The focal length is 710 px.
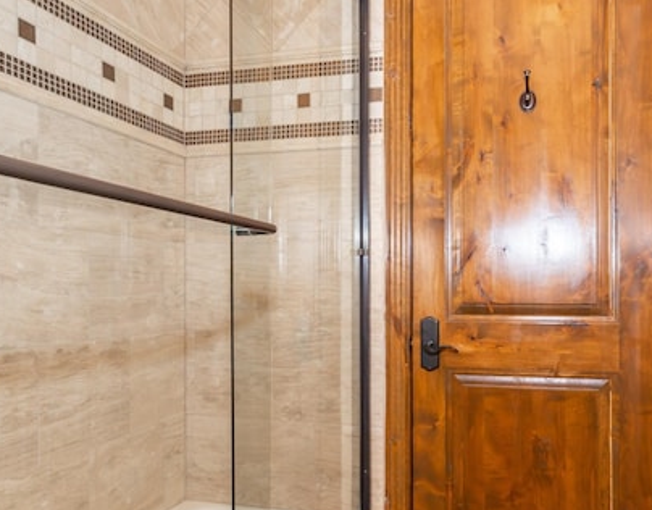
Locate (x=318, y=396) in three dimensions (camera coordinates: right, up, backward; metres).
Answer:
(-0.02, -0.40, -2.00)

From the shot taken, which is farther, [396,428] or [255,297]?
[396,428]

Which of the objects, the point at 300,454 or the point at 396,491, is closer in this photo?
the point at 300,454

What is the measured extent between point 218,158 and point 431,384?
1073 mm

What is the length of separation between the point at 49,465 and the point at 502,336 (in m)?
1.40

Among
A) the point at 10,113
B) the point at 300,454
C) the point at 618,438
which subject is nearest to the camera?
the point at 10,113

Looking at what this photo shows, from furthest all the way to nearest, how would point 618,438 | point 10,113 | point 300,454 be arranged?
point 618,438
point 300,454
point 10,113

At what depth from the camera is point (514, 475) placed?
2.25 m

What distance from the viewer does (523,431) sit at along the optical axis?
7.37 feet

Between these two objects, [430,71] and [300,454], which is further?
[430,71]

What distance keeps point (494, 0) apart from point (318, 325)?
46.3 inches

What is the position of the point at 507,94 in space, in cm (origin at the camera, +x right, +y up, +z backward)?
(56, 49, -232)

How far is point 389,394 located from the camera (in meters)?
2.30

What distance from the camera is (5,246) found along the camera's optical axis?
1.44m

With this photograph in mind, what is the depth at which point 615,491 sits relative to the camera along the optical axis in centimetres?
218

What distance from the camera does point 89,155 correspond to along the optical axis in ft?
5.75

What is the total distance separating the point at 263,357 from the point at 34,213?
600 millimetres

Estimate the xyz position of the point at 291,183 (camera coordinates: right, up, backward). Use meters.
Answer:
(-0.09, 0.18, -1.83)

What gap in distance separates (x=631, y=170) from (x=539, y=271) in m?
0.39

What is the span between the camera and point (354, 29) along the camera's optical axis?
235 cm

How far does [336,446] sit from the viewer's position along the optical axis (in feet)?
6.94

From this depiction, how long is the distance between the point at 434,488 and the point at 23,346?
139cm

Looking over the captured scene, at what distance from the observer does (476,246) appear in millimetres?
2303
